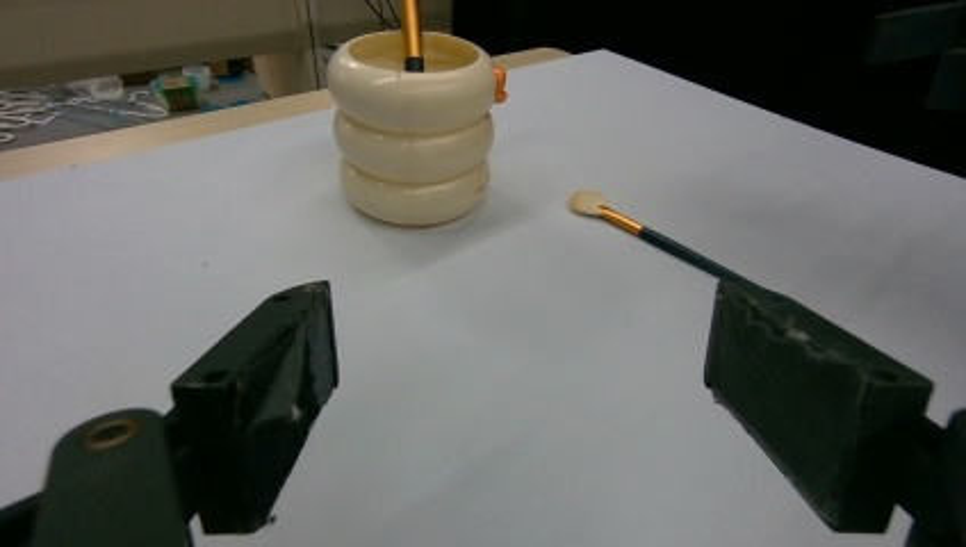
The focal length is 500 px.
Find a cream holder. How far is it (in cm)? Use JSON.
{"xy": [413, 119], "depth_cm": 27.2}
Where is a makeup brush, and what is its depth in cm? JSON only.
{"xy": [588, 201], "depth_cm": 35.4}
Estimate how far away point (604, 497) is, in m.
0.199
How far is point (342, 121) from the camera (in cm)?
29.7
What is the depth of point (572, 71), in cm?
58.9
